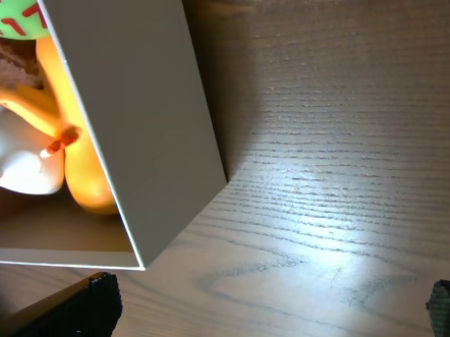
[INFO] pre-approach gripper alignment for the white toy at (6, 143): Left by 154 millimeters, up by 13 millimeters
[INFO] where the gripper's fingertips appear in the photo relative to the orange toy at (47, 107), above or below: Below
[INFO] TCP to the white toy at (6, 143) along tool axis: 109 millimeters
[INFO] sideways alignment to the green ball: Left by 113 millimeters
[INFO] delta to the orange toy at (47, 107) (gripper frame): Left by 128 millimeters, up by 33 millimeters, forward by 113 millimeters
